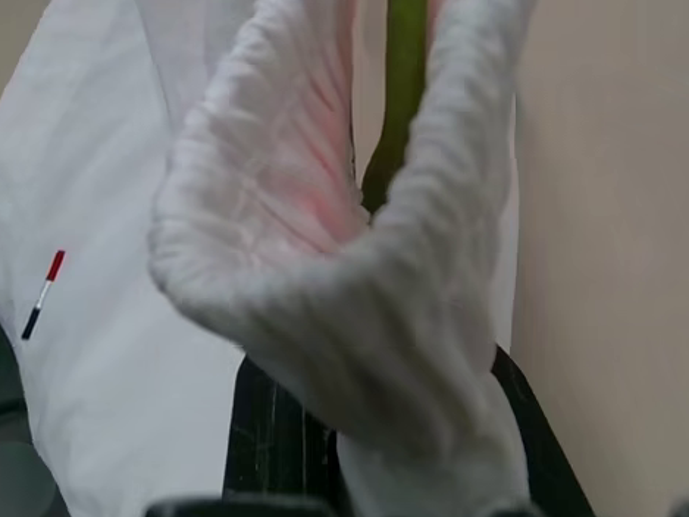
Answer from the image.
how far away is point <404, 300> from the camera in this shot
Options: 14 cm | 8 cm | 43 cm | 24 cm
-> 8 cm
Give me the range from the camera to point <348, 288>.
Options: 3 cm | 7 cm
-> 7 cm
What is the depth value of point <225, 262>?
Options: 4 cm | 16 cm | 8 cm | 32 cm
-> 8 cm
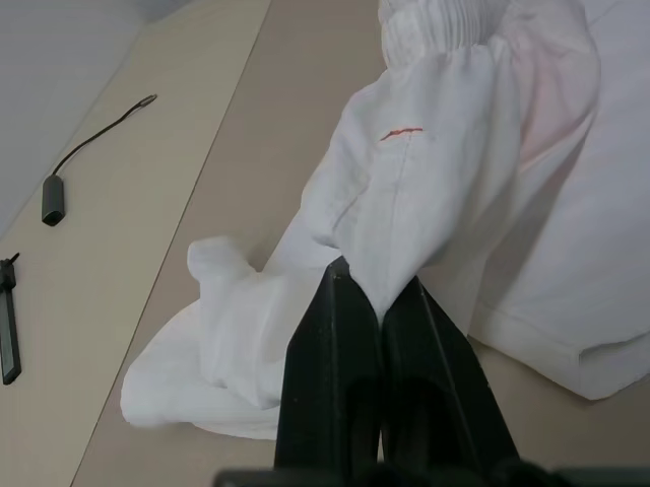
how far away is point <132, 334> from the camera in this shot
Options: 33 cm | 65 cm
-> 33 cm
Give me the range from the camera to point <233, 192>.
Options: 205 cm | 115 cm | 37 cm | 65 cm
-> 37 cm
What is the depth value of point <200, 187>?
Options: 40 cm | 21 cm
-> 40 cm
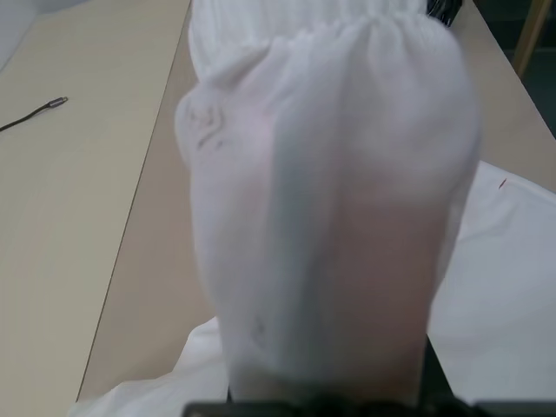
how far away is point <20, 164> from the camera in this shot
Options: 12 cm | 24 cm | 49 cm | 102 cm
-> 49 cm
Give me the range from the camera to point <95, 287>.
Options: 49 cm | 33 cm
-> 33 cm
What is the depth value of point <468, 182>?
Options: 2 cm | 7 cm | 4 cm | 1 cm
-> 7 cm
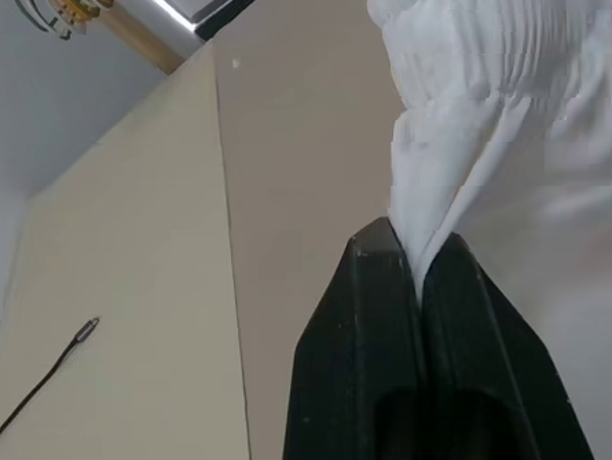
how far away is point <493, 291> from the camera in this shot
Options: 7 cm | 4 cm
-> 7 cm
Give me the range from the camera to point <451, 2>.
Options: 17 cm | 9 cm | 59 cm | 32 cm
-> 9 cm
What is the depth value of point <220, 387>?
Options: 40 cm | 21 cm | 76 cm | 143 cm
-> 40 cm
